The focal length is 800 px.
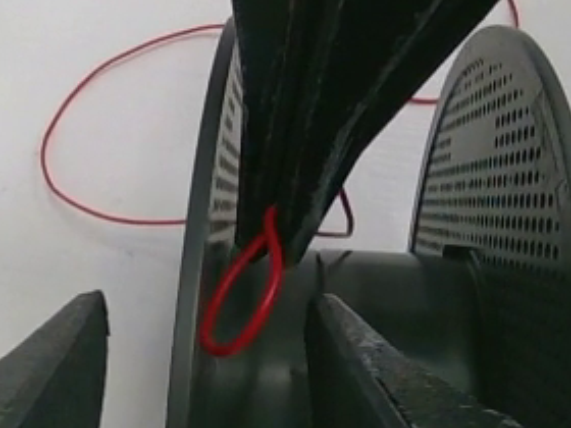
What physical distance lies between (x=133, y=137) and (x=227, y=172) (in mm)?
231

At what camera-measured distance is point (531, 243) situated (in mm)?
171

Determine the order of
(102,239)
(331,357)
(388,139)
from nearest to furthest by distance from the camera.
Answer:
(331,357), (102,239), (388,139)

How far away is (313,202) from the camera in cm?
15.9

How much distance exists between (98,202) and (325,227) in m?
0.10

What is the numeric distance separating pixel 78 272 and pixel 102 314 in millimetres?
208

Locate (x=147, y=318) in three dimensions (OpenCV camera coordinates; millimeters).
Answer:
(-58, 44, 330)

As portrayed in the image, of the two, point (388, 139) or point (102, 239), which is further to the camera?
point (388, 139)

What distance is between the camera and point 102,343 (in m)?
0.14

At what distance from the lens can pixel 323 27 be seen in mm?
134

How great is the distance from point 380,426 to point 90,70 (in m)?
0.34

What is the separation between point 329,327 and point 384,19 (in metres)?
0.05

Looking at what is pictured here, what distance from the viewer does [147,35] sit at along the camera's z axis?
1.336 ft

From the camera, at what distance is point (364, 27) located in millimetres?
128

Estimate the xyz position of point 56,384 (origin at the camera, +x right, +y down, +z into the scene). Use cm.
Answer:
(-2.9, 2.2, 9.9)

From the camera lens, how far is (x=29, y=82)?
0.39 meters

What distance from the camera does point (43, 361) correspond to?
10.4 centimetres

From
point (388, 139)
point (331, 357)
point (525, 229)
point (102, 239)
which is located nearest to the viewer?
point (331, 357)

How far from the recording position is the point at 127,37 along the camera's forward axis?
40.6cm

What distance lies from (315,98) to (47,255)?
233 millimetres

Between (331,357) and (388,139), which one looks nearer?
(331,357)

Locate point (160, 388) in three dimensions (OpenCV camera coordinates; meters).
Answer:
(-0.050, 0.070, 0.316)
